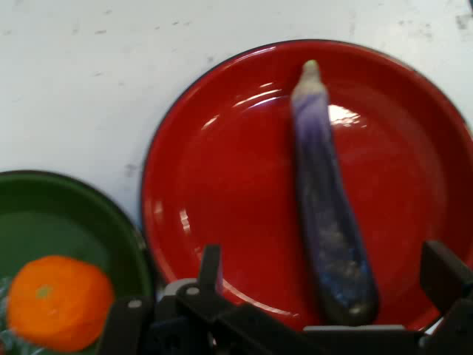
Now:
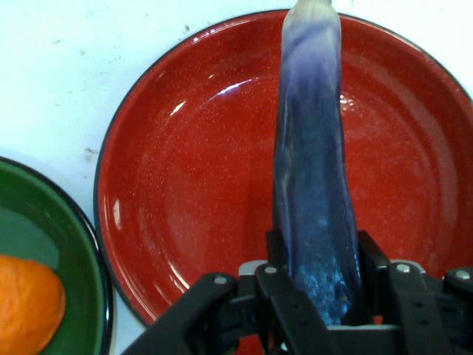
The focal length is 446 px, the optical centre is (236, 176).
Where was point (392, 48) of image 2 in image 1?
[388, 69]
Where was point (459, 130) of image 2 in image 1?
[449, 137]
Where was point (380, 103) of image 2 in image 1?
[380, 116]
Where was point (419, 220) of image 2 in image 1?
[419, 215]
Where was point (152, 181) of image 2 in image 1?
[186, 191]
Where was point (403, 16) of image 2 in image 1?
[397, 41]
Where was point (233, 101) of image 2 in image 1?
[253, 120]
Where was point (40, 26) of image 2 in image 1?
[82, 63]
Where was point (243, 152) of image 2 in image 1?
[263, 163]
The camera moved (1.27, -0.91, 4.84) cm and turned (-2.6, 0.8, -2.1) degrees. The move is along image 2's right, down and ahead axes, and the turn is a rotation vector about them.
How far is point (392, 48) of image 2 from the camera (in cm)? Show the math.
In image 1: (388, 69)
Lens distortion: small
With the camera's turn undone = (388, 69) rotated by (2.6, -0.8, 2.1) degrees = (387, 54)
Disparity in y = 54 - 48 = 6 px, too small to triangulate
Depth: about 30.0 cm
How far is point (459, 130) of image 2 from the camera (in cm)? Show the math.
In image 1: (449, 137)
Lens distortion: small
With the camera's turn undone = (449, 137) rotated by (2.6, -0.8, 2.1) degrees = (444, 125)
Disparity in x = 444 - 459 = -15 px
Pixels from centre = 444 - 236 = 208 px
Depth = (focal length * move right - pixels from centre * move ahead) / disparity = (446 * 1.27 - 208 * 4.84) / (-15) = (566.42 - 1006.72) / (-15) = -440.3 / (-15) = 29.4 cm
